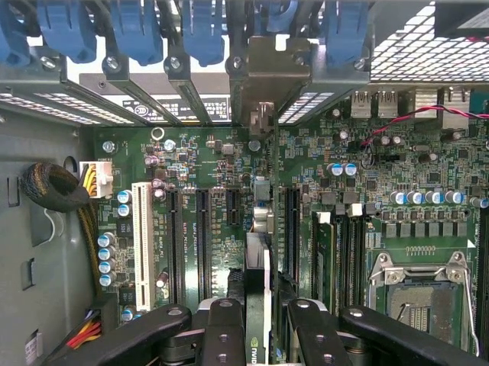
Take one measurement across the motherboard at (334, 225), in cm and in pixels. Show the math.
Physical size ~ 27.6 cm
Endpoints: (98, 208), (481, 236)
Size in the image = sqrt((481 - 98)**2 + (236 - 208)**2) = 384 px
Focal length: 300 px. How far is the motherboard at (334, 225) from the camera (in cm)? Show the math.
Distance = focal length * physical size / size in the image = 300 * 27.6 / 384 = 21.6 cm
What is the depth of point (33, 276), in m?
0.155
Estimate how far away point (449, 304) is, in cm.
22.0
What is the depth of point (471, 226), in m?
0.217
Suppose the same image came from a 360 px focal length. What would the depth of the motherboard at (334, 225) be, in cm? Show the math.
Distance = focal length * physical size / size in the image = 360 * 27.6 / 384 = 25.9 cm
